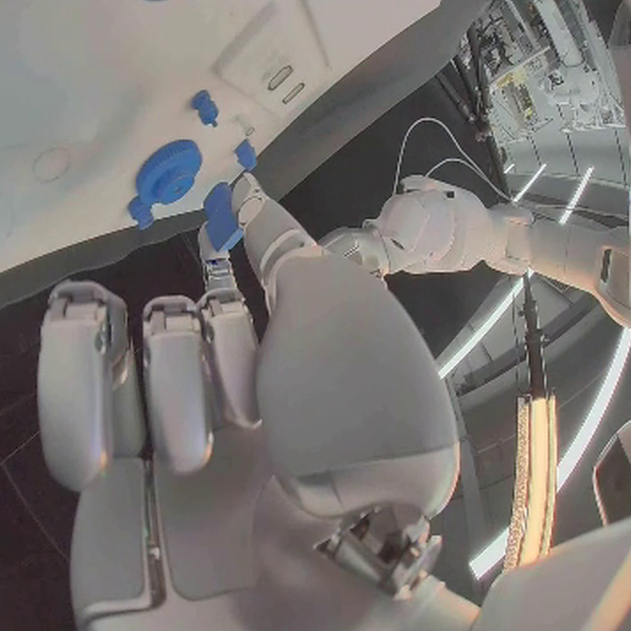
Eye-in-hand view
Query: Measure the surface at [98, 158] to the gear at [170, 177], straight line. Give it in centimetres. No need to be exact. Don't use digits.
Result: Six centimetres
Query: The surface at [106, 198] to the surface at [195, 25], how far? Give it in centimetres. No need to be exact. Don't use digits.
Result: Thirteen centimetres
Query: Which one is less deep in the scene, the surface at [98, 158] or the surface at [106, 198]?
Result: The surface at [98, 158]
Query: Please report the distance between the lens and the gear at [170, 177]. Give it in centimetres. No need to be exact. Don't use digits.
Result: Fifteen centimetres
